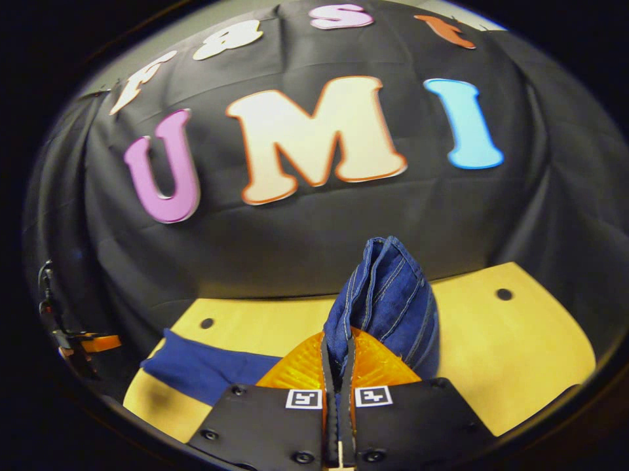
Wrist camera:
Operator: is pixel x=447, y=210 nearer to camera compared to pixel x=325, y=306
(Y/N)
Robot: Y
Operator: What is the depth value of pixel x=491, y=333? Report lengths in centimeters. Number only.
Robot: 27.0
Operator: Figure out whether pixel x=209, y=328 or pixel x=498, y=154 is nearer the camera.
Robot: pixel x=498, y=154
